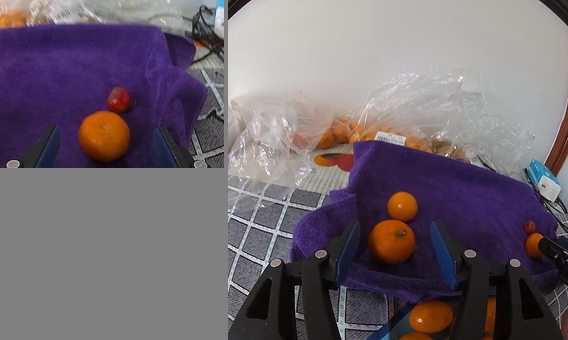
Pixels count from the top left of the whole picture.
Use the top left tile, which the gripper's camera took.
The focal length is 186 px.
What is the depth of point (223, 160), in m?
0.126
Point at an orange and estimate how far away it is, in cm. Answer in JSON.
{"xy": [104, 136], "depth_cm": 12.8}
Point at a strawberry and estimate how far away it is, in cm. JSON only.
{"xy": [118, 100], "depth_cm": 16.2}
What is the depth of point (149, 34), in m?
0.218
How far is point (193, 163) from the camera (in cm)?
7.2
